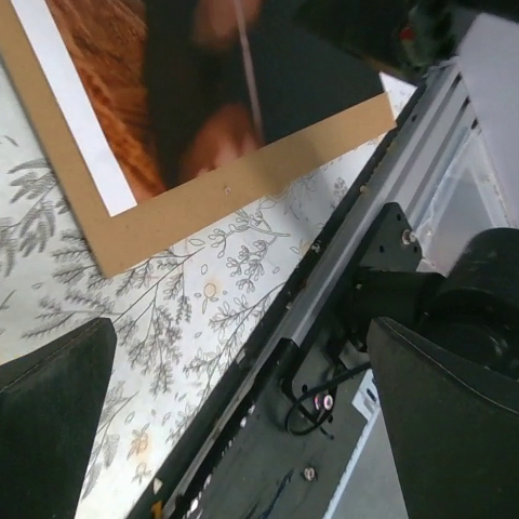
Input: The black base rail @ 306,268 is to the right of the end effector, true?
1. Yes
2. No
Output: 1.
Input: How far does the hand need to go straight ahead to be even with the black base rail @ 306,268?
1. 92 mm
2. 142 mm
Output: 2.
